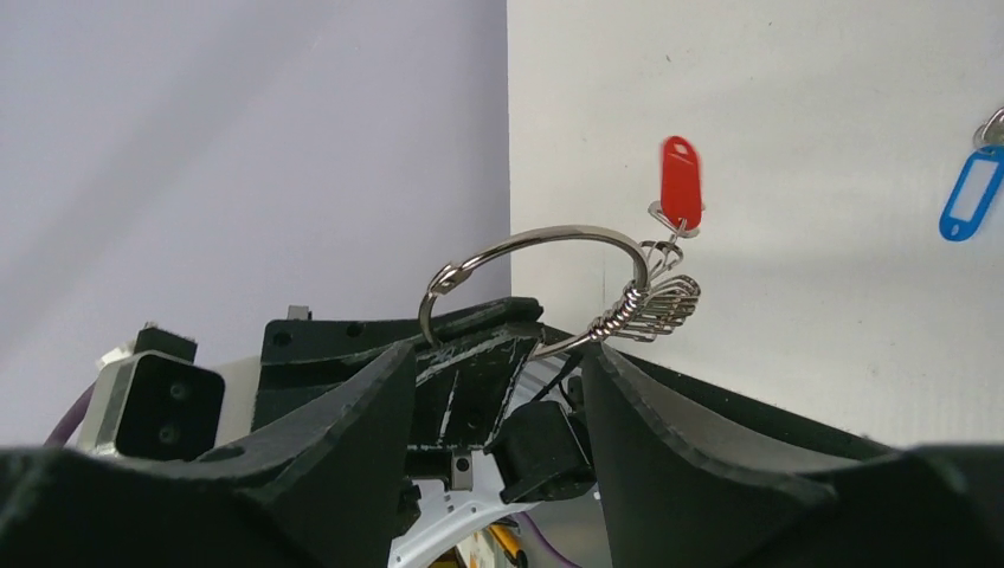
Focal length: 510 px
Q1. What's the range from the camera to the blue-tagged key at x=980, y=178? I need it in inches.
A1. approx. 10.1 inches

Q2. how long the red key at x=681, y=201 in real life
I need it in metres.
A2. approx. 0.070 metres

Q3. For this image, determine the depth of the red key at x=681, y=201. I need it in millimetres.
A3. approx. 429 millimetres

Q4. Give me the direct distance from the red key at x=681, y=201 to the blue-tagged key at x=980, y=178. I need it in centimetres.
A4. approx. 19.6 centimetres

